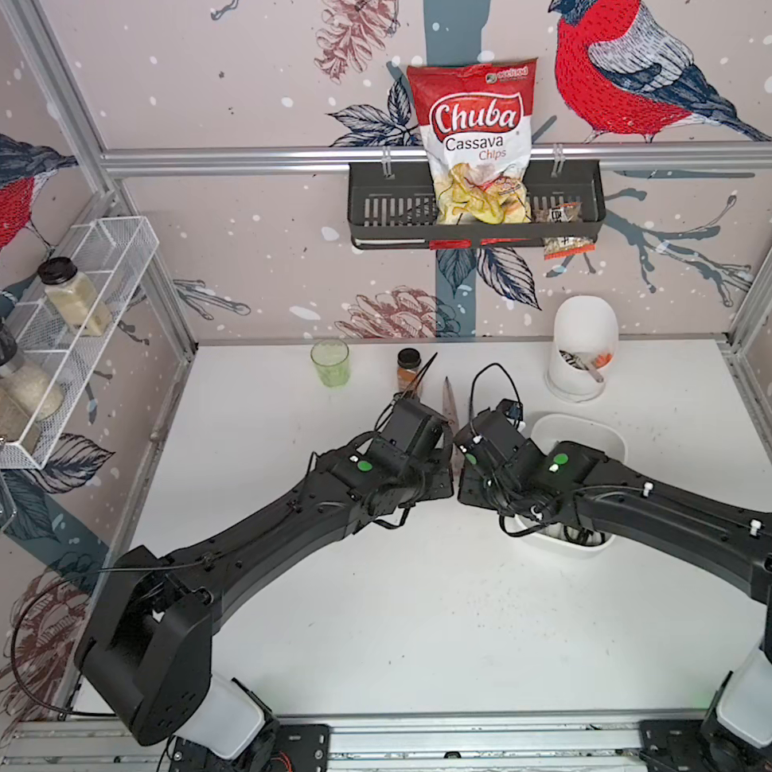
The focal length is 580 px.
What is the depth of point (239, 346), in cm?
126.2
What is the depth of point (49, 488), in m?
0.857
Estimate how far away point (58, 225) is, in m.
0.899
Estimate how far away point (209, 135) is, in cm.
94.2
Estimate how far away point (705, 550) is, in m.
0.492
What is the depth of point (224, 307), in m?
1.219
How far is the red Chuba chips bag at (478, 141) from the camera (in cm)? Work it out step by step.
Real size ≈ 15.6 cm
Opposite edges: (424, 141), (531, 141)
Apparent size = 531 - 424 = 107 px
Depth = focal length · real size / apparent size = 580 · 15.6 / 107 = 84.6 cm
